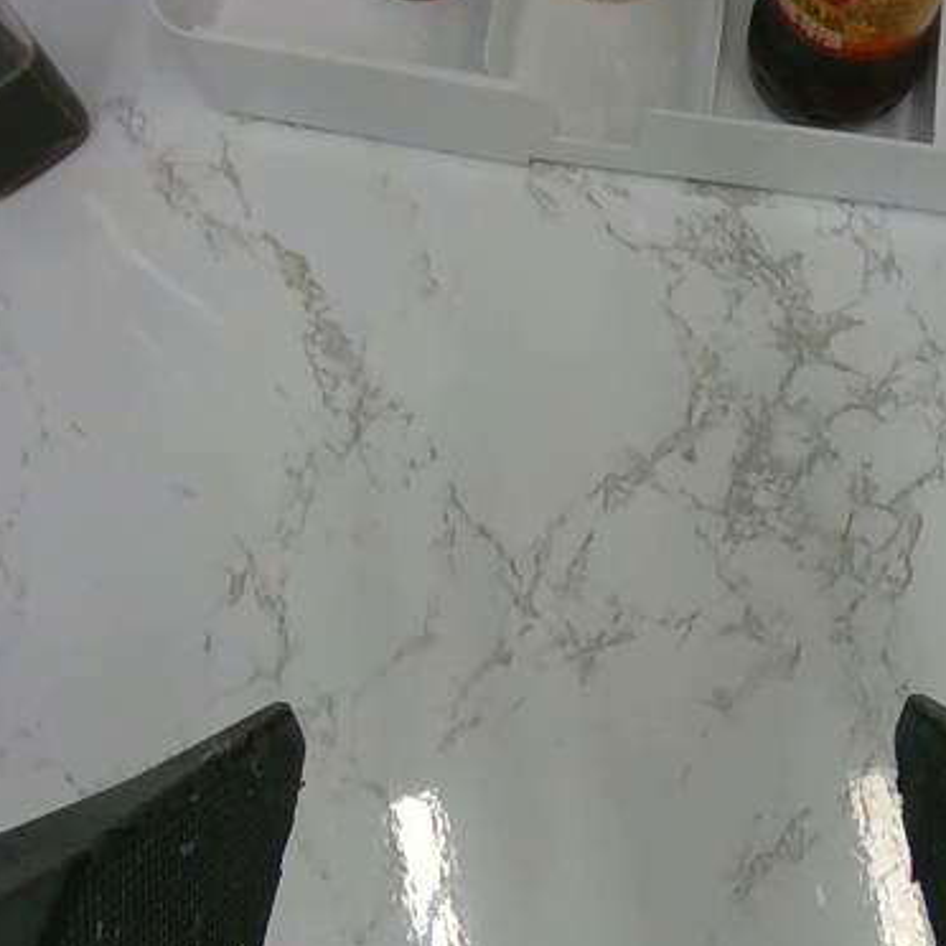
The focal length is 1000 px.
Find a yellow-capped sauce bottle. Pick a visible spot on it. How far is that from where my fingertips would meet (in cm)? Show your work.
Where the fingertips would meet: pixel (593, 723), depth ≈ 14.9 cm
Yellow-capped sauce bottle: pixel (835, 49), depth ≈ 33.6 cm
Forward = object depth - fingertip depth = 33.6 - 14.9 = 18.7 cm
Right of the fingertips ≈ 8.0 cm
Down from the fingertips ≈ -20.5 cm
Distance = √(forward² + right² + down²) = √(18.7² + 8.0² + (-20.5)²) = 28.9 cm
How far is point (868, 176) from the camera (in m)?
0.36
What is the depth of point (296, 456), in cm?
35.7
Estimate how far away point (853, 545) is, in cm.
35.7
